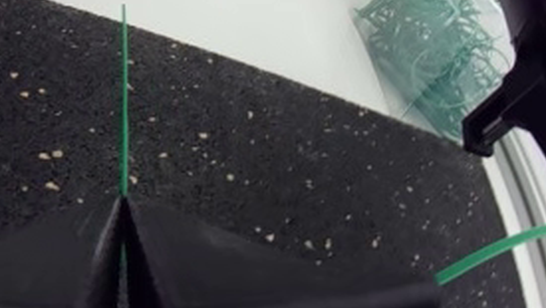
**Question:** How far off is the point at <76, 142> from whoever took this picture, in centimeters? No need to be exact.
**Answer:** I'd estimate 26 cm.

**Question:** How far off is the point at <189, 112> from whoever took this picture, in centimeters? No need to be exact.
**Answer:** I'd estimate 32 cm.

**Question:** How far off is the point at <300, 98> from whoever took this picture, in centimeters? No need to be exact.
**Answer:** I'd estimate 41 cm.

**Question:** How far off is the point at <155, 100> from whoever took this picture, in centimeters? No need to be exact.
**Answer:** I'd estimate 31 cm.

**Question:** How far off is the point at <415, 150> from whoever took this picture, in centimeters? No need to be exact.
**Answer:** I'd estimate 47 cm.

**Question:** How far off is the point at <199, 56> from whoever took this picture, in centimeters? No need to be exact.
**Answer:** I'd estimate 36 cm.

